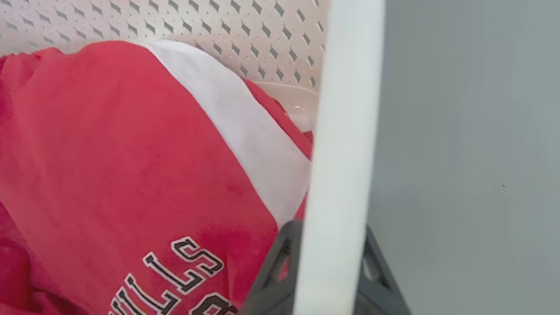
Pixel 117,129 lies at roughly 167 mm from the camera.
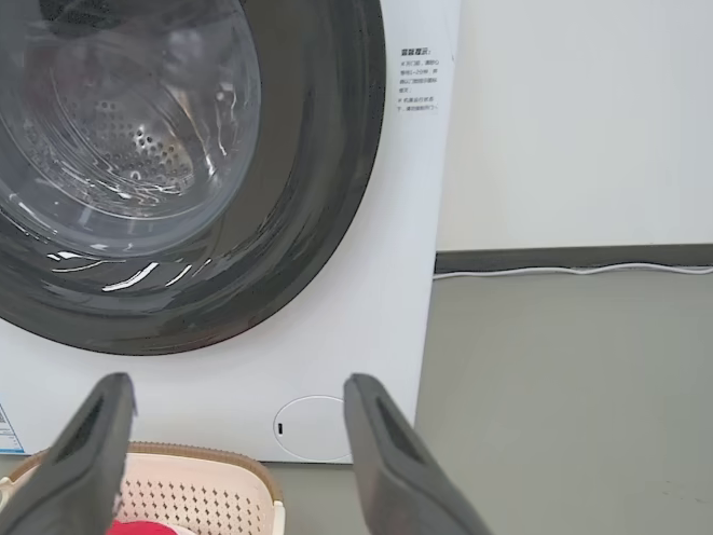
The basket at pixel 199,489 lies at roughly 539 mm from the camera.
